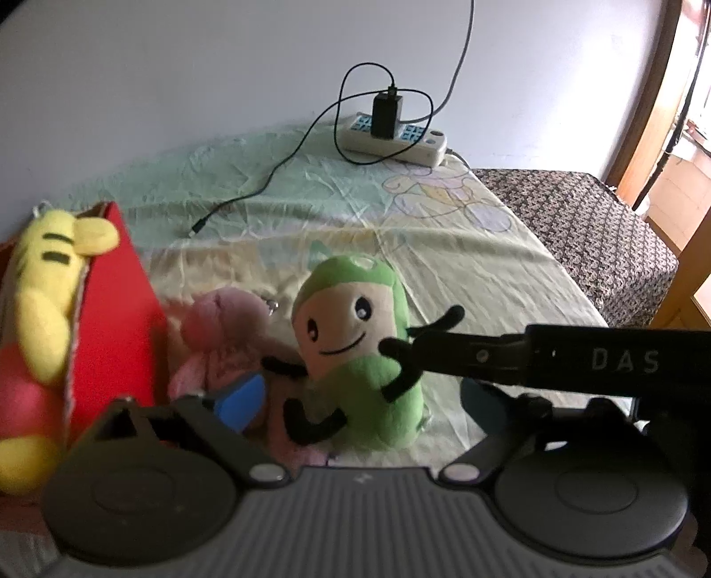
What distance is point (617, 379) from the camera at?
Roughly 7.3 centimetres.
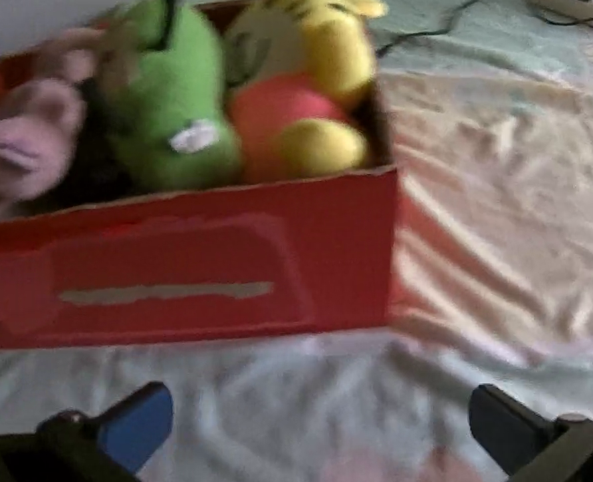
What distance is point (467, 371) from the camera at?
Roughly 27.3 centimetres.
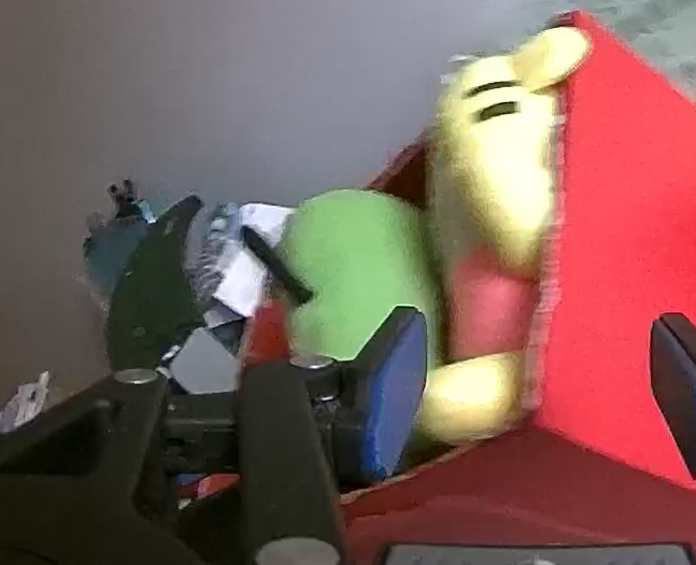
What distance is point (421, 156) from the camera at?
Roughly 40.5 centimetres.
